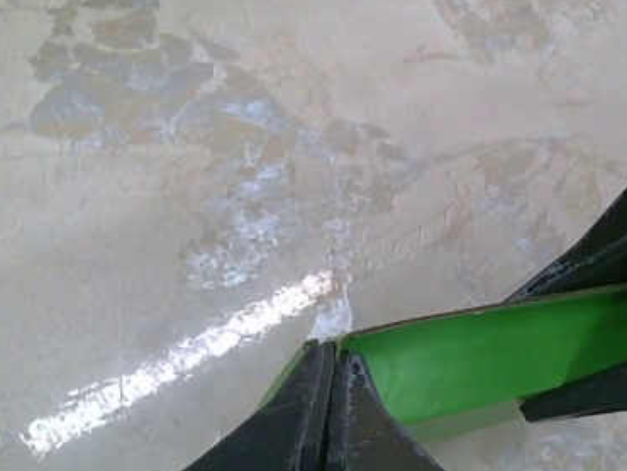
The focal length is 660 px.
measured depth of the spot at (360, 163) (centimetres) = 31
nearest pick (the spot at (260, 312), the spot at (377, 43)) = spot at (260, 312)
camera proximity the spot at (338, 232) vs the spot at (41, 378) = spot at (41, 378)
lens-to-spot at (585, 217) distance (centimetres) = 34
the spot at (233, 136) depth value (centimetres) = 29
